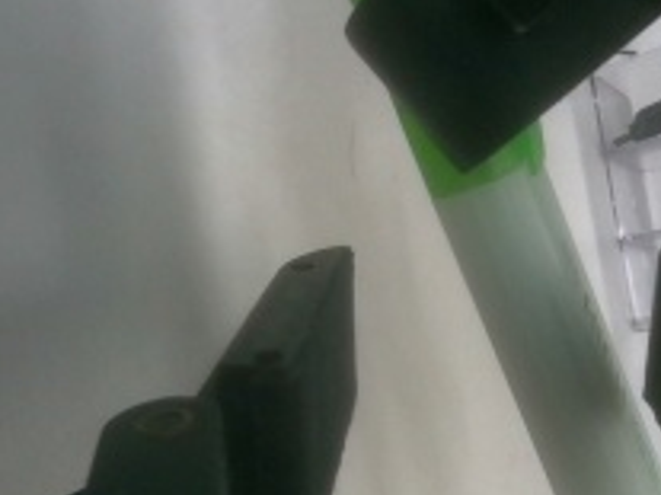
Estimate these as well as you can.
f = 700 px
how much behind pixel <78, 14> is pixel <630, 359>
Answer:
17 centimetres farther.
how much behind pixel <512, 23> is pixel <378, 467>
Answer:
9 centimetres farther.
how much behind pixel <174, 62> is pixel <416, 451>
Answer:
3 centimetres farther.
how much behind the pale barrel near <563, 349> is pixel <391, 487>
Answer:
7 centimetres farther.
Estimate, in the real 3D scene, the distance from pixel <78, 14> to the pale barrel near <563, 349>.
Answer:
Looks like 10 centimetres.
